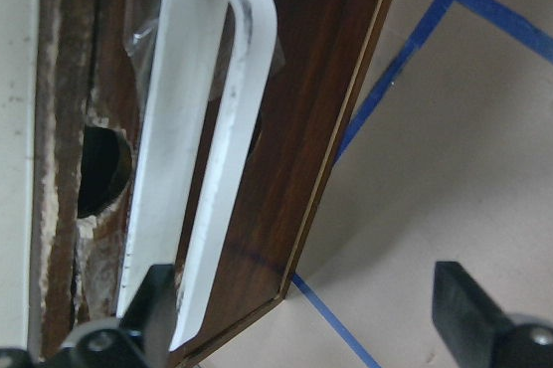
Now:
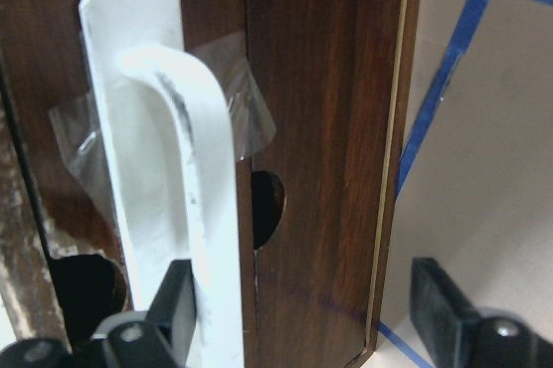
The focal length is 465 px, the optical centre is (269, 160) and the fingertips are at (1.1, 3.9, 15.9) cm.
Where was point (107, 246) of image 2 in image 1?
[129, 127]
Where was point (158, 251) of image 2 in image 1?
[169, 143]
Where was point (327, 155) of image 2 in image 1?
[298, 107]
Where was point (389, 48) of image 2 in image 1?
[363, 28]
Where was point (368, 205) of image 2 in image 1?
[314, 162]
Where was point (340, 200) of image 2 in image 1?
[297, 150]
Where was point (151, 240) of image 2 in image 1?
[167, 131]
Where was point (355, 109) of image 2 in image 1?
[328, 73]
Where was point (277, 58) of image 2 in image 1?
[288, 8]
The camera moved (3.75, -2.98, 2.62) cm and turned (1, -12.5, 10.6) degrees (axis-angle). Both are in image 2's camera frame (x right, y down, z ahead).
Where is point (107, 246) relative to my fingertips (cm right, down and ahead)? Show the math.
In image 1: (129, 127)
Lens distortion: small
Corrected for the turn = (129, 127) rotated by (-1, 12.5, -10.6) degrees = (231, 152)
Parallax in x = 231 - 107 = 124 px
Pixels from centre = 231 - 269 = -38 px
Depth = (focal length * move right - pixels from centre * move ahead) / parallax = (465 * 3.75 - (-38) * 2.62) / 124 = (1743.75 - (-99.56)) / 124 = 1843.31 / 124 = 14.9 cm
Right of the camera = (x - centre x) * depth / focal length = (107 - 269) * 14.9 / 465 = -5.2 cm
Down from the camera = (y - centre y) * depth / focal length = (246 - 160) * 14.9 / 465 = 2.8 cm
Offset = (right, down, depth) - fingertips = (-5.2, 2.8, 14.9) - (1.1, 3.9, 15.9) = (-6.3, -1.1, -1.0) cm
Between the fingers? no
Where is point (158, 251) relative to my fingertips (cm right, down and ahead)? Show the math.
In image 1: (169, 143)
Lens distortion: small
Corrected for the turn = (169, 143) rotated by (-1, 12.5, -10.6) degrees = (271, 160)
Parallax in x = 271 - 158 = 113 px
Pixels from centre = 271 - 269 = 2 px
Depth = (focal length * move right - pixels from centre * move ahead) / parallax = (465 * 3.75 - 2 * 2.62) / 113 = (1743.75 - 5.24) / 113 = 1738.51 / 113 = 15.4 cm
Right of the camera = (x - centre x) * depth / focal length = (158 - 269) * 15.4 / 465 = -3.7 cm
Down from the camera = (y - centre y) * depth / focal length = (251 - 160) * 15.4 / 465 = 3.0 cm
Offset = (right, down, depth) - fingertips = (-3.7, 3.0, 15.4) - (1.1, 3.9, 15.9) = (-4.8, -0.9, -0.5) cm
Between the fingers? maybe
